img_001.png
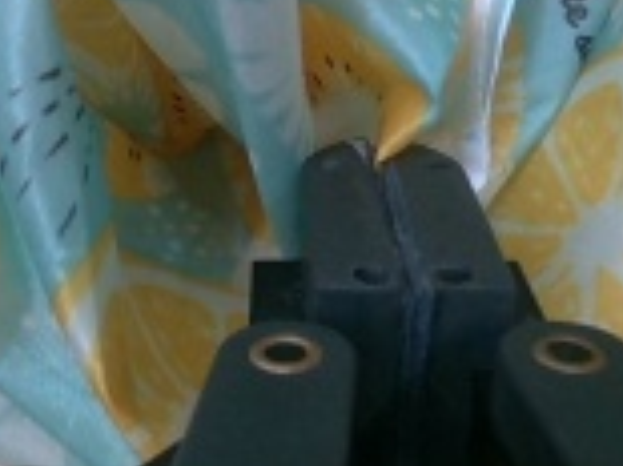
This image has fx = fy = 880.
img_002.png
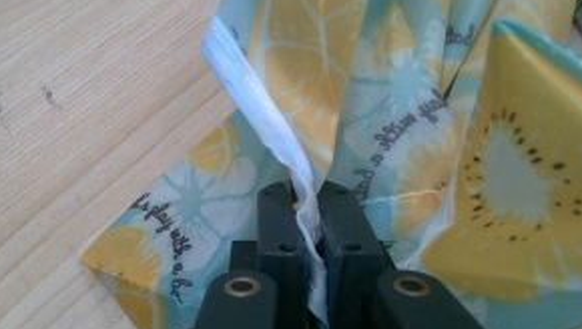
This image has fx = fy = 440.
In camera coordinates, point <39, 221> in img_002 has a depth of 146 mm.
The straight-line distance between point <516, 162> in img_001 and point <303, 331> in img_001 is 47 mm.
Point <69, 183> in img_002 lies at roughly 151 mm from the camera.
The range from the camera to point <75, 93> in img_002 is 167 mm.
